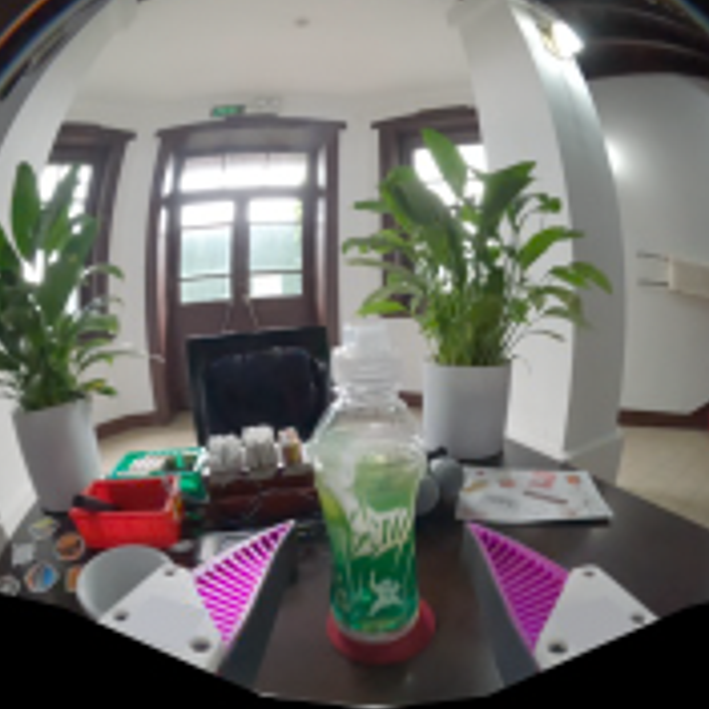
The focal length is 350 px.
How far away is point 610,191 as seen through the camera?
41.72 inches

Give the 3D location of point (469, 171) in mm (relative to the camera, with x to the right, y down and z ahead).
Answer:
(195, -330, 538)

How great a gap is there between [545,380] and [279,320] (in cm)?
283.2

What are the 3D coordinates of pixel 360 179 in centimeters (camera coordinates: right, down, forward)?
(3.6, -176.9, 322.9)

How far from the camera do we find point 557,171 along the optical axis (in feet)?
3.23

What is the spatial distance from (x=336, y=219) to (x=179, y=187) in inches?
68.35

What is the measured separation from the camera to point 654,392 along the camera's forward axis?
90.81 inches

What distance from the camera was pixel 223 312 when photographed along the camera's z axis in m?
3.40

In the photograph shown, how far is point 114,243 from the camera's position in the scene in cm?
267.8

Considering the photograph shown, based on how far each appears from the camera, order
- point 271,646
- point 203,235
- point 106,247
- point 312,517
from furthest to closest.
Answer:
point 203,235
point 106,247
point 312,517
point 271,646

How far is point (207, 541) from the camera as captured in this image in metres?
0.31

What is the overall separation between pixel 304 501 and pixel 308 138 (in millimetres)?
3771

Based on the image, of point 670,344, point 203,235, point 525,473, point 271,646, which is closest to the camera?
point 271,646

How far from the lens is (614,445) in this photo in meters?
1.14

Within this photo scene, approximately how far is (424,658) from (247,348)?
93.9cm

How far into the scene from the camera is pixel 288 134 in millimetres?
3085

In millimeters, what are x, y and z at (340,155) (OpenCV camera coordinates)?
(-171, -2030, 3152)

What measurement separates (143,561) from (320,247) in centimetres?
339.6

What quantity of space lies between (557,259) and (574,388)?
457mm

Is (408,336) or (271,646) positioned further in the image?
(408,336)

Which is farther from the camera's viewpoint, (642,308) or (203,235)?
(203,235)

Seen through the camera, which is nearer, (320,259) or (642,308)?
(642,308)

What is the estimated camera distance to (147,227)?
2.77m
